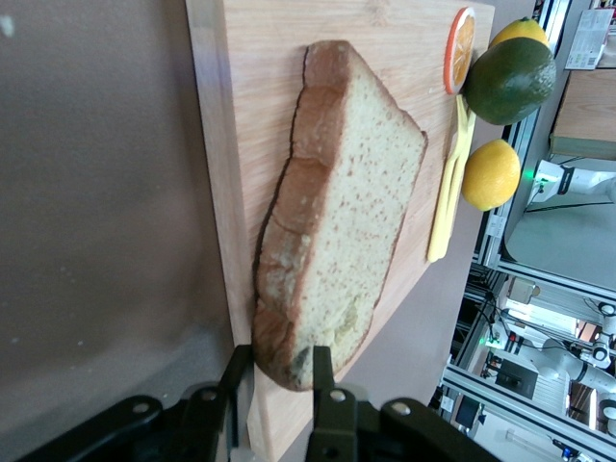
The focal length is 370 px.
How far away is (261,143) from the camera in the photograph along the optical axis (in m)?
0.136

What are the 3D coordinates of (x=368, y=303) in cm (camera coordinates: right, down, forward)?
(3.2, 3.9, 20.5)

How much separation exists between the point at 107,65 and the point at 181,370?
11.4cm

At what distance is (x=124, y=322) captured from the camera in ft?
0.409

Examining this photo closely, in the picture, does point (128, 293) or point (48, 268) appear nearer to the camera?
point (48, 268)

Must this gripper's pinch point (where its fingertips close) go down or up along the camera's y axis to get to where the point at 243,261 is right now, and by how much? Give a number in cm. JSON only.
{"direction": "up", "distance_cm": 4.8}

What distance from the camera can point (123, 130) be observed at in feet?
0.351

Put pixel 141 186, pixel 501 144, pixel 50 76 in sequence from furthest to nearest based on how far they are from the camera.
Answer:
pixel 501 144 → pixel 141 186 → pixel 50 76

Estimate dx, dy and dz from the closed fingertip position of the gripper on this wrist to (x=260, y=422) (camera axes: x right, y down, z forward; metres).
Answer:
(-0.016, 0.041, 0.032)

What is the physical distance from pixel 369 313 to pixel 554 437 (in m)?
0.831

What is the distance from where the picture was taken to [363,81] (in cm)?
14.1

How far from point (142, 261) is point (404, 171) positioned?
139 mm

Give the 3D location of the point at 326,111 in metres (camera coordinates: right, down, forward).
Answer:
(0.006, -0.044, 0.135)

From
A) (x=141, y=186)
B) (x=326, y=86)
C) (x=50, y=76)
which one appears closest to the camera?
(x=50, y=76)

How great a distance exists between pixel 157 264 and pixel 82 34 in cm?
7.1

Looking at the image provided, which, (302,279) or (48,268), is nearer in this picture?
(48,268)

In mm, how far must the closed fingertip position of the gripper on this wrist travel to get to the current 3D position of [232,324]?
31

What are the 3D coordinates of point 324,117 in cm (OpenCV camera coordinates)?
(0.5, -4.2, 13.6)

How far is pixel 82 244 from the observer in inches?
4.18

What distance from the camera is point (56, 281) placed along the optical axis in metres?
0.103

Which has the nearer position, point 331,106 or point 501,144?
point 331,106

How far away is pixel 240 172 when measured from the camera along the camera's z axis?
133 mm

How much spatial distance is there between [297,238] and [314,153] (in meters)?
0.032

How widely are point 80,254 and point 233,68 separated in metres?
0.072

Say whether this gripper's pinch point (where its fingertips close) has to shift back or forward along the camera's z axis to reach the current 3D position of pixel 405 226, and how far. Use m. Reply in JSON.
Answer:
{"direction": "forward", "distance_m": 0.128}

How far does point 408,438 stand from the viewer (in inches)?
3.89

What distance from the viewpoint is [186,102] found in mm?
121
